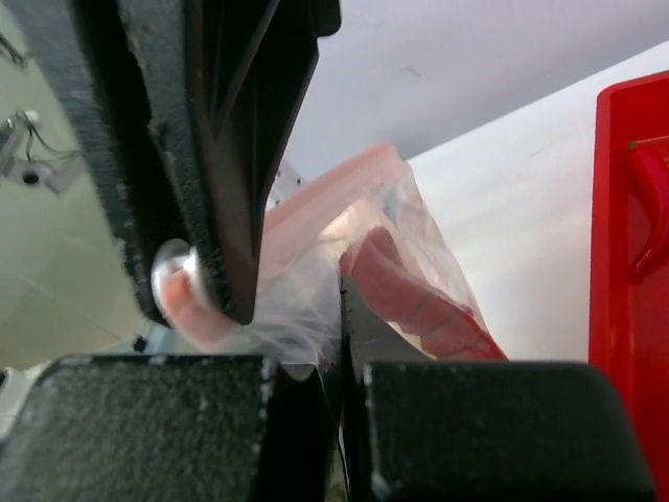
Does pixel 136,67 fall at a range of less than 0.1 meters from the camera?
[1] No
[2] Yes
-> [2] Yes
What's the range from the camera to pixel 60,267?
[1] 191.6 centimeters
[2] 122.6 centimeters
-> [2] 122.6 centimeters
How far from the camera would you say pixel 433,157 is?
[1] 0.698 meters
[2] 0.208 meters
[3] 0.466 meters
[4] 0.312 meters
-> [1] 0.698 meters
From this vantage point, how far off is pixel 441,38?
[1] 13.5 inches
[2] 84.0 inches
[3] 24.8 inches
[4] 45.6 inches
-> [3] 24.8 inches
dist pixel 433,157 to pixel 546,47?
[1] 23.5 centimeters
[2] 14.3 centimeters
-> [1] 23.5 centimeters
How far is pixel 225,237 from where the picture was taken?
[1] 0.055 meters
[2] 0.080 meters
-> [2] 0.080 meters
